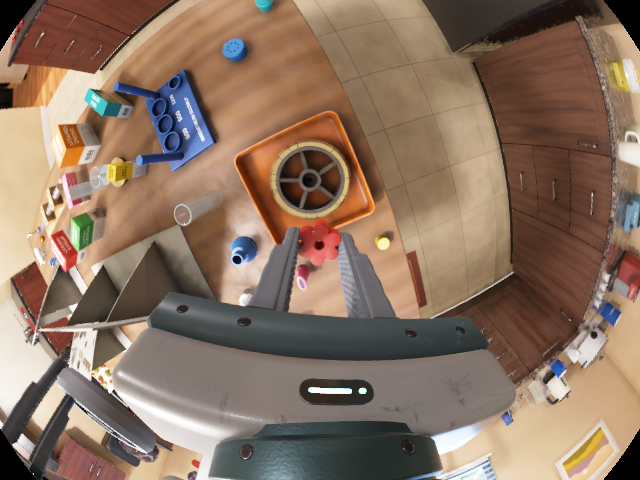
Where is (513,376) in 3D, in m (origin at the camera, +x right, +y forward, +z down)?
(1.104, 0.761, 0.779)

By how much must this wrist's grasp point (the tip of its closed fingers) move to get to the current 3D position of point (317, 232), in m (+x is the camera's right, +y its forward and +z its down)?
(-0.001, -0.020, -0.008)

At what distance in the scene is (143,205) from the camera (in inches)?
14.10

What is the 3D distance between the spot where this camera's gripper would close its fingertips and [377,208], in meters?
0.200

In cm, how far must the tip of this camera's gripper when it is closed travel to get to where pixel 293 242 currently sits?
4.5

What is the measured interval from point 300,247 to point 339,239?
34 mm

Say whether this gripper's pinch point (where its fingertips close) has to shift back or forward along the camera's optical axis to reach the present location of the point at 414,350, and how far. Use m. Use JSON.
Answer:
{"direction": "back", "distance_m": 0.145}

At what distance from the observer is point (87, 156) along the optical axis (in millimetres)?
280

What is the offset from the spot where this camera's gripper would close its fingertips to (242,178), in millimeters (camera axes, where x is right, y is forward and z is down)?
(-116, 108, -95)

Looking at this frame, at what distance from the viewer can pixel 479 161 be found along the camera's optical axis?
44.62 inches

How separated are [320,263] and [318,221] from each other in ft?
0.123

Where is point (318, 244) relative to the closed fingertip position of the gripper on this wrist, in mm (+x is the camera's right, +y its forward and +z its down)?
(0, -1, 2)

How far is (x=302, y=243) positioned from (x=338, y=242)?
0.031 metres

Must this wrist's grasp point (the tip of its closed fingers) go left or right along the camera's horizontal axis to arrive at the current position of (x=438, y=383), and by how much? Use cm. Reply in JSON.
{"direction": "right", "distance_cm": 3.5}

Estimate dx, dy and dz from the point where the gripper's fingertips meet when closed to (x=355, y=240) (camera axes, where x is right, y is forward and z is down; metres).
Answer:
(0.064, 0.185, -0.001)

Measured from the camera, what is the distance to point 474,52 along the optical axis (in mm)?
848

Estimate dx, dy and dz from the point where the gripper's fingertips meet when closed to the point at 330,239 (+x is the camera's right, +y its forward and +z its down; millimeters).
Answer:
(10, -17, -2)

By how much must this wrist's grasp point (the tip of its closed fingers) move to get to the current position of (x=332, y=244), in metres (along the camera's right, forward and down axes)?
(0.012, -0.016, 0.002)

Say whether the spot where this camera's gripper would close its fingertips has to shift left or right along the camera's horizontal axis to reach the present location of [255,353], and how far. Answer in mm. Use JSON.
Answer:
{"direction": "left", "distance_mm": 18}

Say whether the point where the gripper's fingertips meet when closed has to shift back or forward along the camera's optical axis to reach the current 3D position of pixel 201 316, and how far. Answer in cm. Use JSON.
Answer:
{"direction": "back", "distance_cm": 14.2}
